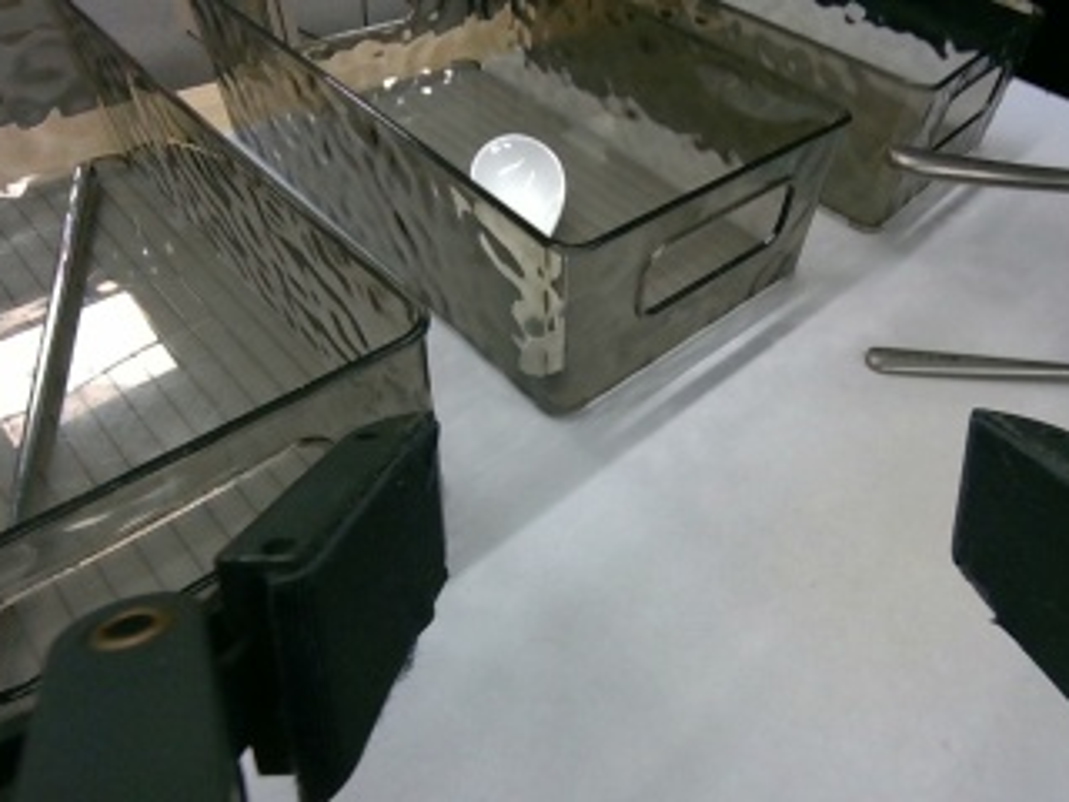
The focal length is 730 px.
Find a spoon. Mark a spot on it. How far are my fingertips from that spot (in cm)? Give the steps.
Where the fingertips would meet: at (706, 449), depth ≈ 11.4 cm
Spoon: at (512, 172), depth ≈ 33.0 cm
Forward = object depth - fingertip depth = 33.0 - 11.4 = 21.6 cm
Right of the fingertips ≈ -7.0 cm
Down from the fingertips ≈ -11.2 cm
Straight-line distance = sqrt(forward^2 + right^2 + down^2) = sqrt(21.6^2 + (-7.0)^2 + (-11.2)^2) = 25.3 cm
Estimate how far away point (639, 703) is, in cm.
20.0
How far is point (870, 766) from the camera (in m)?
0.195
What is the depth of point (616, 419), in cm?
26.7
